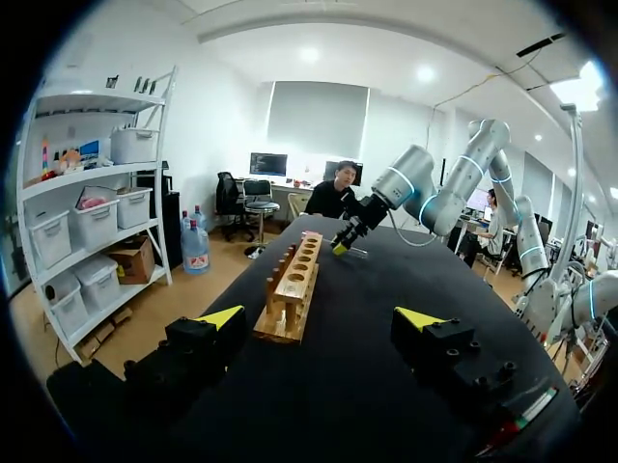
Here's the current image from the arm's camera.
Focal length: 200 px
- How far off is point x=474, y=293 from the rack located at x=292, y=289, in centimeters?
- 49.8 cm
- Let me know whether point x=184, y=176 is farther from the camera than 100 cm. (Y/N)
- Y
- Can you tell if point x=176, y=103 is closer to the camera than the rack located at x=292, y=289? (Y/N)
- N
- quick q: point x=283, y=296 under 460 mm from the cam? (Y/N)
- Y
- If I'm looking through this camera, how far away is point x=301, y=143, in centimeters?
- 278.3 cm
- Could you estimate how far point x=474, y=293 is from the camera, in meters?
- 0.416 m
